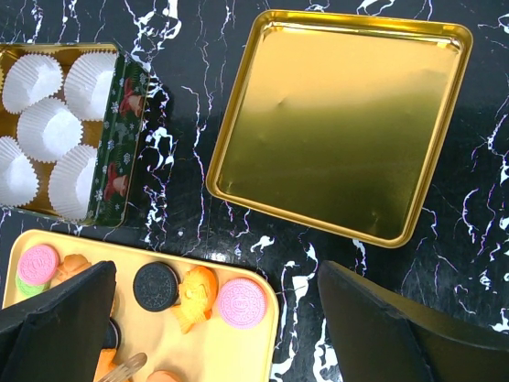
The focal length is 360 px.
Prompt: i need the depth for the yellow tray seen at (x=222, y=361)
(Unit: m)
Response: Approximately 0.320 m.

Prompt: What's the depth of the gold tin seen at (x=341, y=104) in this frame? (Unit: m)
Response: Approximately 0.300 m.

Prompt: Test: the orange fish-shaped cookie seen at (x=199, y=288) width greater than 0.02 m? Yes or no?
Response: Yes.

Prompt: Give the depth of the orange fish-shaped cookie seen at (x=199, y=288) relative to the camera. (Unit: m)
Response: Approximately 0.316 m.

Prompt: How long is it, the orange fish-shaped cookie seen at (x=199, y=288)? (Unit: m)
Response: Approximately 0.065 m.

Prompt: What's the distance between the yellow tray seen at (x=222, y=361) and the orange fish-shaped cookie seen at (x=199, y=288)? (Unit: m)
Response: Approximately 0.070 m.

